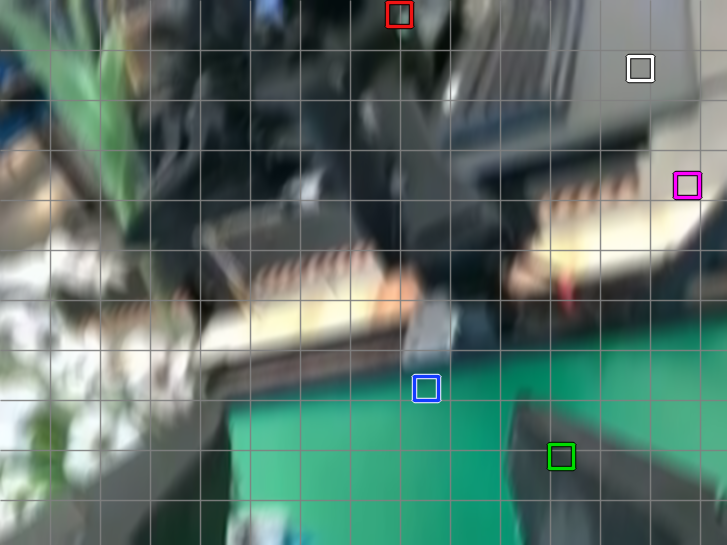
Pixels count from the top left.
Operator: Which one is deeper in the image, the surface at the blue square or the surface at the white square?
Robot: surface at the white square
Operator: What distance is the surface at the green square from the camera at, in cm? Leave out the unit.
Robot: 8.9
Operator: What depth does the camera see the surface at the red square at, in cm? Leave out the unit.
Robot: 42.7
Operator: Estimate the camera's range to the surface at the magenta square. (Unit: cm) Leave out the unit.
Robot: 236.2
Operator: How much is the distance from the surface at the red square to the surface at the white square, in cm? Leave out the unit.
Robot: 56.4
